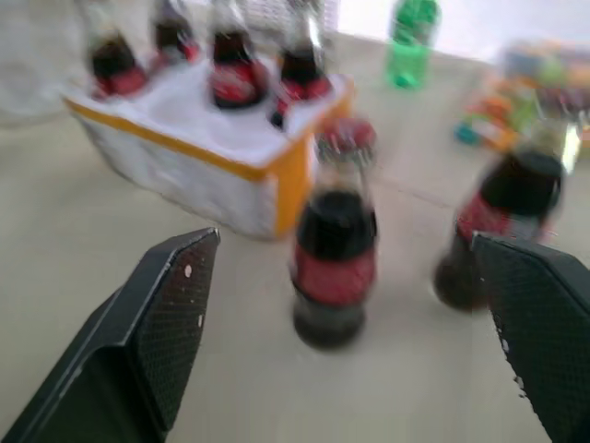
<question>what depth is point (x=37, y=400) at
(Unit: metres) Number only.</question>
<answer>0.050</answer>
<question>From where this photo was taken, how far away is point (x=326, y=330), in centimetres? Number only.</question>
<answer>26.5</answer>
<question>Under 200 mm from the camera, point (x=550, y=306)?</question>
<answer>yes</answer>
